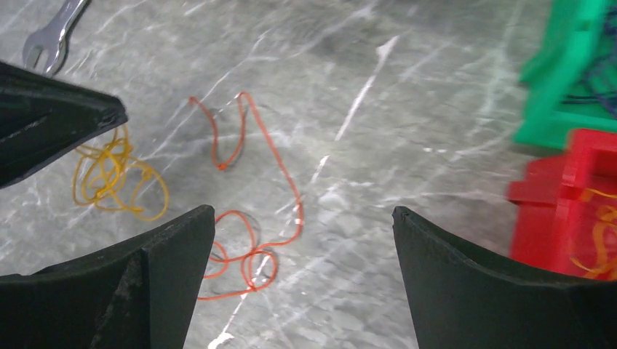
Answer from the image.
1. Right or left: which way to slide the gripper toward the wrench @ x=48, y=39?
left
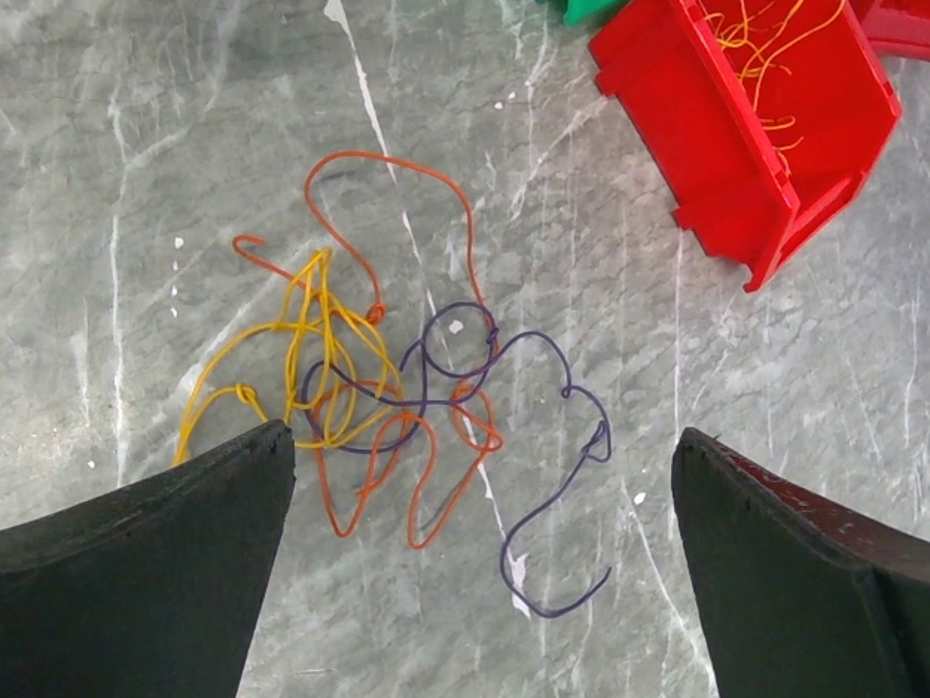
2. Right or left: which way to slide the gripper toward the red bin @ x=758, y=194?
right
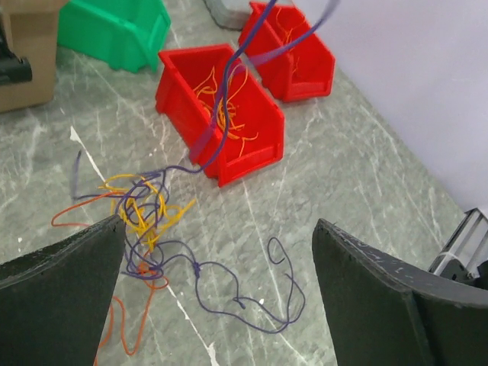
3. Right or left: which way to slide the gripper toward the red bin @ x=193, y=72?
left
